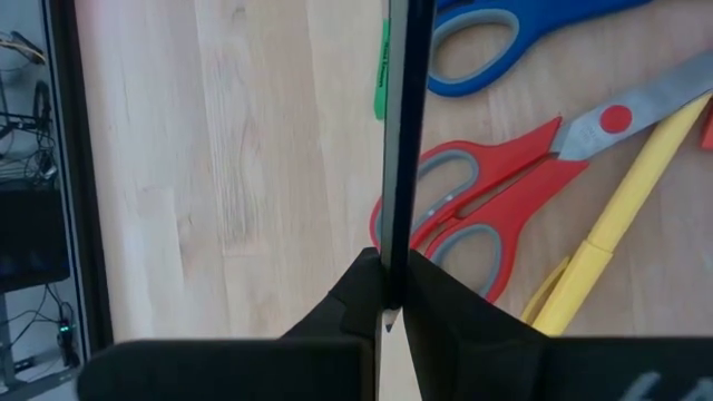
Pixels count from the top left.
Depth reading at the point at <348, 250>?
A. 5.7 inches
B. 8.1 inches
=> B
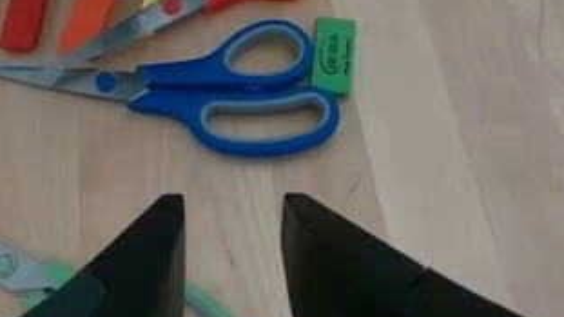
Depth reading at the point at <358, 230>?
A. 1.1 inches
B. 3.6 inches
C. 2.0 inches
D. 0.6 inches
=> B
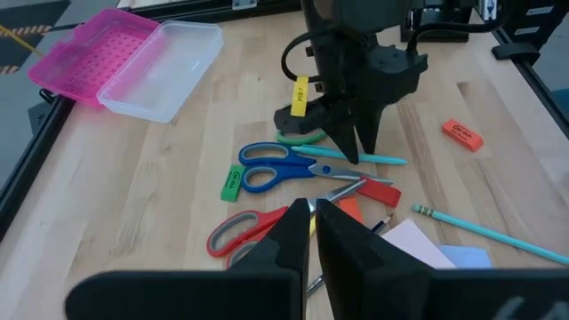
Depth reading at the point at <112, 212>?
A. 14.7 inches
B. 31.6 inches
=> A
